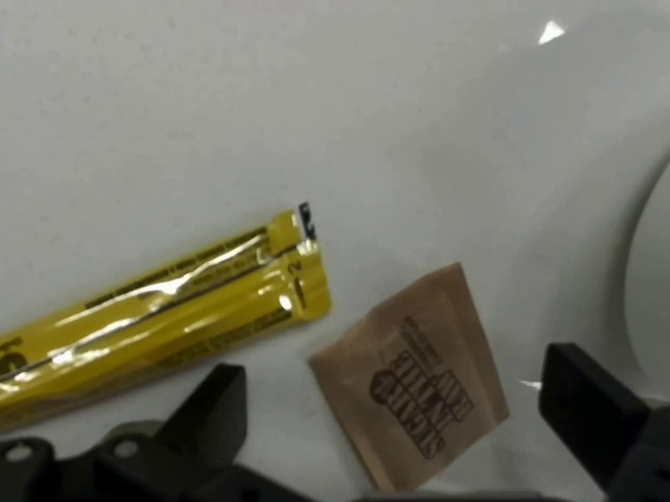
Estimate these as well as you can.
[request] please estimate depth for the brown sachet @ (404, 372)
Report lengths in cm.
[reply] 16.5
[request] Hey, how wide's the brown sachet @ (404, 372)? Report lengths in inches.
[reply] 2.0
